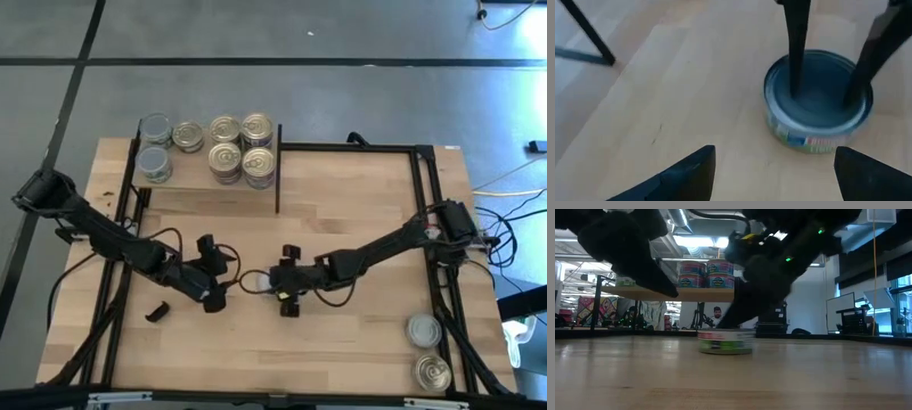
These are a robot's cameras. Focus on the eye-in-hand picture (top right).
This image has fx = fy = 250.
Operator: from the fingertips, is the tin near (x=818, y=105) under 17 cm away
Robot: yep
